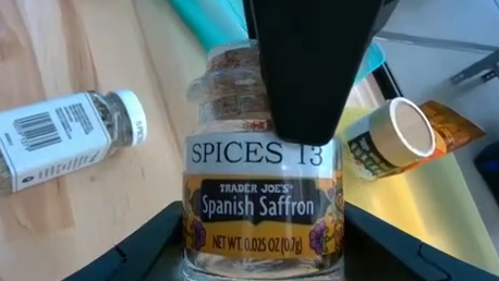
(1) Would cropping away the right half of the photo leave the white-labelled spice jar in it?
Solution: yes
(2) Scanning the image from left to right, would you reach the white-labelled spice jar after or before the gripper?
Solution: before
